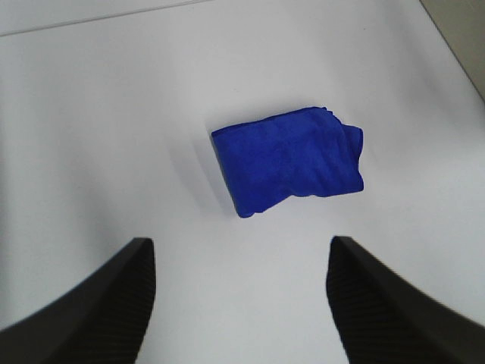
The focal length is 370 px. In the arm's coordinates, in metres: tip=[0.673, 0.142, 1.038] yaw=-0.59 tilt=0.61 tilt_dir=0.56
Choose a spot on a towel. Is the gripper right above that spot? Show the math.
Towel: at (292, 160)
Going straight down, the gripper lands at: (156, 244)
Gap right in the picture ≈ 0.142 m
Gap up in the picture ≈ 0.095 m
Picture right, in the arm's axes = (cos(yaw), sin(yaw)) = (cos(-0.59), sin(-0.59)) = (0.831, -0.556)
Picture up, in the arm's axes = (-sin(yaw), cos(yaw)) = (0.556, 0.831)
Move = gap right × picture right + gap up × picture up = 0.142 × (0.831, -0.556) + 0.095 × (0.556, 0.831) = (0.171, 0.000) m
New position = tip + move = (0.673, 0.142) + (0.171, 0.000) = (0.844, 0.142) m
Distance to move = √(0.171² + 0.000²) = 0.171 m
Lined up (within 0.02 m)? 0.171 ≥ 0.02, so no
